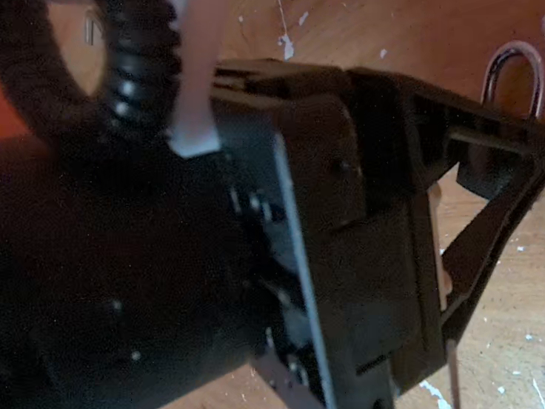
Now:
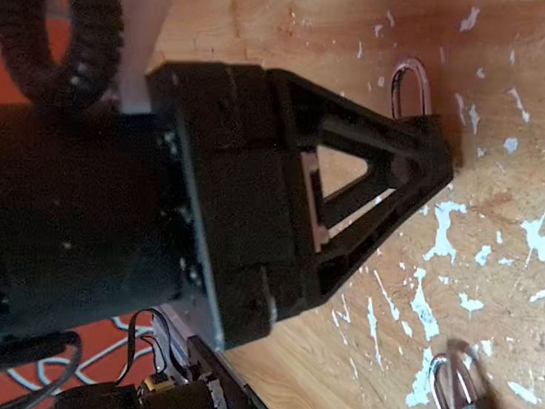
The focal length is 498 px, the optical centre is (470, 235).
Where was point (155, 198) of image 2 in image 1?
moved
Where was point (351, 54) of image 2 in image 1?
hidden
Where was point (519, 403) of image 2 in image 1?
out of view
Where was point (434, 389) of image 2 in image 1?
out of view
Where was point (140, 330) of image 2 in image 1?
out of view
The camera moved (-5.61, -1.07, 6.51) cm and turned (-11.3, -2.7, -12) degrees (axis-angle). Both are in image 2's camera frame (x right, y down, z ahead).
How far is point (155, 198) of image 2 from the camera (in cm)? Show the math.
In image 1: it moved, so can't triangulate
Depth ≈ 12.8 cm
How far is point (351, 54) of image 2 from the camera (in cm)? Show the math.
In image 1: hidden, so can't triangulate
Depth ≈ 26.0 cm
